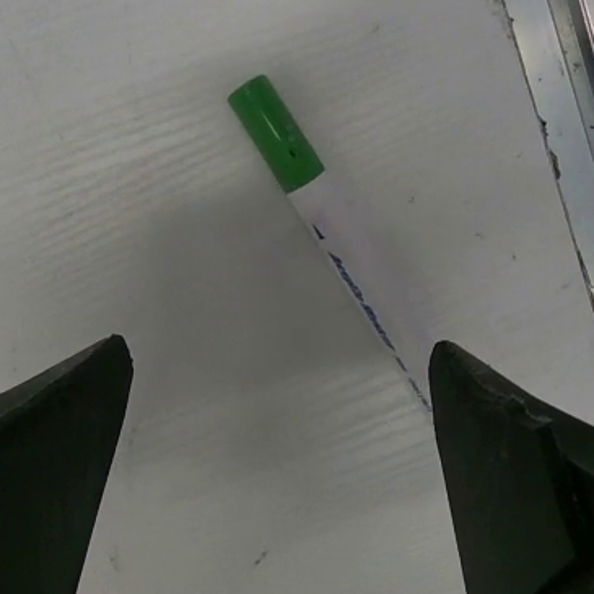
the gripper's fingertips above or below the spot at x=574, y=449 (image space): above
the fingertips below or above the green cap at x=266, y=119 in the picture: below
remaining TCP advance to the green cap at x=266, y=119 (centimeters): 5.7
